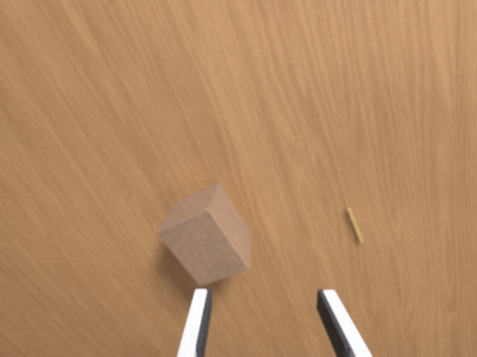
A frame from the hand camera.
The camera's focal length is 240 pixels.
Lining the jaws up with pixel column 278, row 103 requires a translation of 0.022 m to the right and 0.091 m up.
I need to move sideways to line up with the driver bit at pixel column 355, row 225, and the move is 0.107 m to the right.
The displacement from the fingertips to pixel column 380, row 107 in the end-effector frame is 0.106 m to the right, 0.087 m up and 0.120 m forward.
